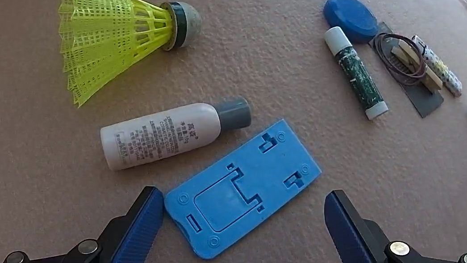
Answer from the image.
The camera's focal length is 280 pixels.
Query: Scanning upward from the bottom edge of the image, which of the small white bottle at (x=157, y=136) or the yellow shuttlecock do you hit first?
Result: The small white bottle.
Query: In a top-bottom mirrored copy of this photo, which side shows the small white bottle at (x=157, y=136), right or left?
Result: Left.
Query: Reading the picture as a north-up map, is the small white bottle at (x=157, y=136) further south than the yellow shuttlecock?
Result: Yes.
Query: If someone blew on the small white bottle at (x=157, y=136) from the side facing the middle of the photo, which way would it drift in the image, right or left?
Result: Left.
